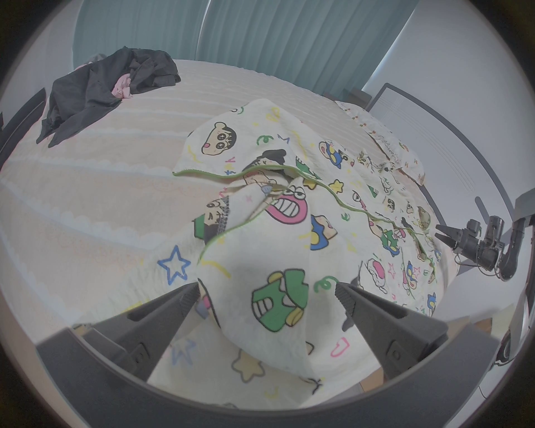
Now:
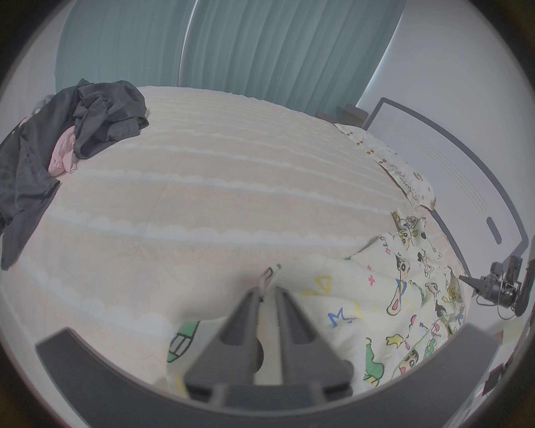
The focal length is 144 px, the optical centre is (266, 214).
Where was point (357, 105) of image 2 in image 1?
[363, 89]
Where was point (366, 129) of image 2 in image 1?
[368, 110]
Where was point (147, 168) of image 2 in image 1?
[185, 97]
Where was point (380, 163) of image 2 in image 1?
[369, 134]
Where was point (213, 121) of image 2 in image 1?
[226, 83]
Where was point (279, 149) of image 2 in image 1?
[272, 101]
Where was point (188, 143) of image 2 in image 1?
[210, 91]
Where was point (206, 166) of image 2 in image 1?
[221, 100]
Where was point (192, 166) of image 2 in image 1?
[213, 99]
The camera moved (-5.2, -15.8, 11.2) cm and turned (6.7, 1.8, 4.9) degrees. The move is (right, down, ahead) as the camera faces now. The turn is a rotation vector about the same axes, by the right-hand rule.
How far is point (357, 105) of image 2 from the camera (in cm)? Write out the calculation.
Same point in image 1: (363, 89)
Lens distortion: too large to triangulate
Estimated depth ≈ 109.8 cm
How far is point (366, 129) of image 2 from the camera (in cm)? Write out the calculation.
Same point in image 1: (368, 110)
Lens distortion: too large to triangulate
Estimated depth ≈ 101.0 cm
